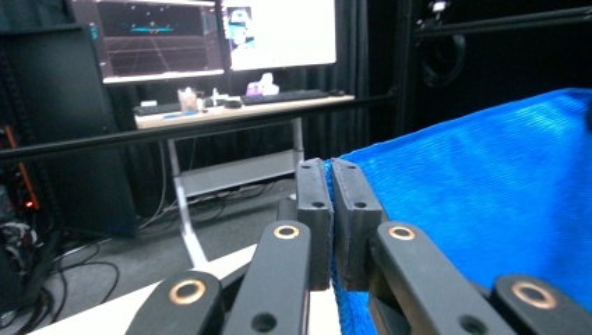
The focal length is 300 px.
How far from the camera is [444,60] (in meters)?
1.364

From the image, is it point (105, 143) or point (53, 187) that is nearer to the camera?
point (105, 143)

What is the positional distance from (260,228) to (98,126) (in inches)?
38.05

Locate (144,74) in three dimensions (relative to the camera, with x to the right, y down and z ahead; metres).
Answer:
(-0.701, -0.431, 1.392)

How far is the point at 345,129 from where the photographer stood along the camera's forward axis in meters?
2.604

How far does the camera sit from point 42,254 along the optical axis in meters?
1.420

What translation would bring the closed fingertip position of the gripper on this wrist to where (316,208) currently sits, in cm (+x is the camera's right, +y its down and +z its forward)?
(-0.4, 0.4, -3.2)

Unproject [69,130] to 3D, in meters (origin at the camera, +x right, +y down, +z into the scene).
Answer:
(-1.055, -0.173, 1.395)

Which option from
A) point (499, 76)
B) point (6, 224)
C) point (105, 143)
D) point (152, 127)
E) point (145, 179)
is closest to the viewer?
point (105, 143)

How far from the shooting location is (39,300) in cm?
126.5

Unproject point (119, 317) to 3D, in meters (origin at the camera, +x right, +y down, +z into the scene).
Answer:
(-0.244, 0.206, 0.414)

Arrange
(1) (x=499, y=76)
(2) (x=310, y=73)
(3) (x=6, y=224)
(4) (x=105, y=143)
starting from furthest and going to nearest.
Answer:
1. (2) (x=310, y=73)
2. (3) (x=6, y=224)
3. (1) (x=499, y=76)
4. (4) (x=105, y=143)

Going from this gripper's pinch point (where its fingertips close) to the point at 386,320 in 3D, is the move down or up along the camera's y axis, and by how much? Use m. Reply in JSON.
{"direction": "down", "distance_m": 0.027}

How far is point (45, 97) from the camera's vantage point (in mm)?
1385

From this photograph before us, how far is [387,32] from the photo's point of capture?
137.4 centimetres

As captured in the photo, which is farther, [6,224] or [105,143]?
[6,224]

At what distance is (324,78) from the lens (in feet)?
7.559

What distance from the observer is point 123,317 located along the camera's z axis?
0.414 m

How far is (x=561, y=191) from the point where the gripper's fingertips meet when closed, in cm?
18.8

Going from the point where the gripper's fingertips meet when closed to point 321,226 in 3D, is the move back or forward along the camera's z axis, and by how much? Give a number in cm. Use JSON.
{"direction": "back", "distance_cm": 3.1}

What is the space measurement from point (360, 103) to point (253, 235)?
3.023 ft

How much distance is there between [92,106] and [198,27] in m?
0.613

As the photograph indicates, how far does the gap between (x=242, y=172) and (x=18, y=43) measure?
1169mm

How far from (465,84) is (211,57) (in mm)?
1218

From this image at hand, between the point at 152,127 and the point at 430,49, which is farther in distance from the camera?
the point at 430,49

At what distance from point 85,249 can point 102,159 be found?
2.030ft

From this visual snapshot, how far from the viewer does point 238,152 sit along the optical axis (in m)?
2.117
